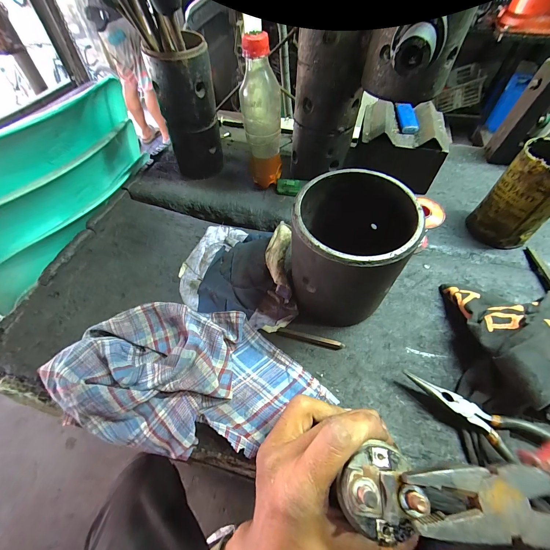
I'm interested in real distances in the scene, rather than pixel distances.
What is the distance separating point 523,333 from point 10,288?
61.9cm

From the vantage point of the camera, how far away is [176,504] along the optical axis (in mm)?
430

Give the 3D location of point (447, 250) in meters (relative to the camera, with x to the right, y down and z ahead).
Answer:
(0.235, -0.034, 0.370)

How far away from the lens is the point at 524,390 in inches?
8.99

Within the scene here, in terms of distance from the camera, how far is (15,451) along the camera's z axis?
95.6 cm

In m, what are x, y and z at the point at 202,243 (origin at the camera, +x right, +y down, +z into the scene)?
(-0.101, -0.044, 0.376)

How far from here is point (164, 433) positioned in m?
0.245

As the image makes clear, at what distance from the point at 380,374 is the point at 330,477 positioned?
14.0cm

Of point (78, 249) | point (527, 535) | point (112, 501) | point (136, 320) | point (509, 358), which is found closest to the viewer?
point (527, 535)

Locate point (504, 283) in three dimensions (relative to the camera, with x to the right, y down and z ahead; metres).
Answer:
(0.286, 0.011, 0.338)

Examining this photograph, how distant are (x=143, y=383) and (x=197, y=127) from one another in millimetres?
352

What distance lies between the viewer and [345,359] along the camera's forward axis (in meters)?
0.292

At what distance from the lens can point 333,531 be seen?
0.566ft

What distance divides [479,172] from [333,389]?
46.2cm

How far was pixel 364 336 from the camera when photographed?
0.307 metres

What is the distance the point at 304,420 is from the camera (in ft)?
0.698

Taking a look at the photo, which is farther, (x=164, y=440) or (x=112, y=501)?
(x=112, y=501)

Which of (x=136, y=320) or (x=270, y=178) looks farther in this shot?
(x=270, y=178)

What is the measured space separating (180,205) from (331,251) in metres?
0.319

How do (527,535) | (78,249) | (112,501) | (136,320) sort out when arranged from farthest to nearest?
(112,501) > (78,249) > (136,320) > (527,535)

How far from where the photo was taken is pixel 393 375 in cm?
28.0

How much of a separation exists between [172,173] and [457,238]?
46.2 centimetres

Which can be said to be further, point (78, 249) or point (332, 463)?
point (78, 249)
